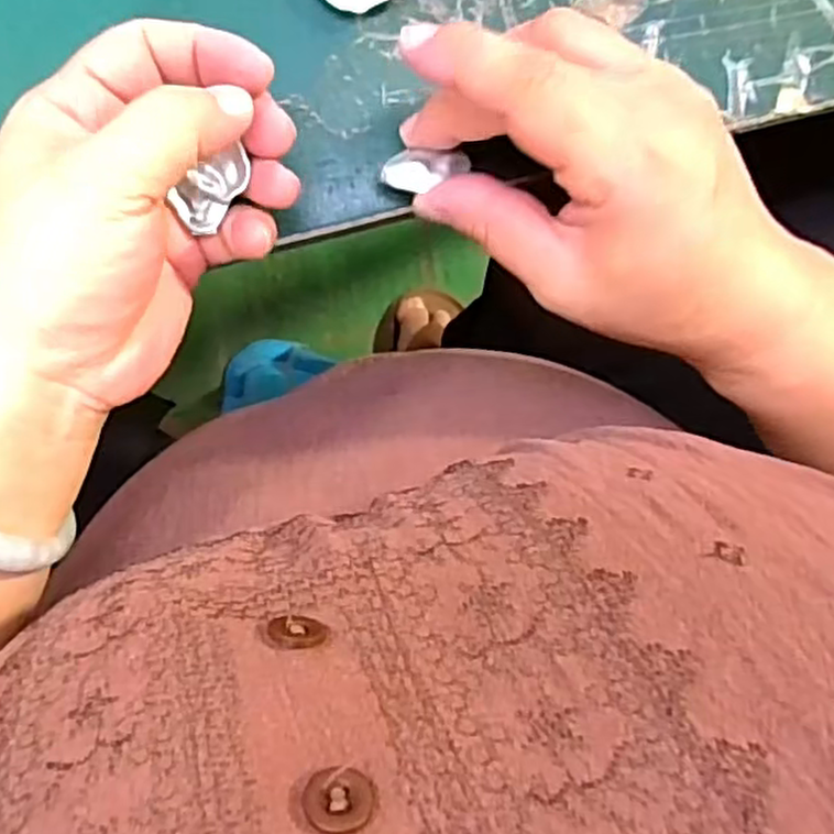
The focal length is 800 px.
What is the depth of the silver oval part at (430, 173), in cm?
25.8
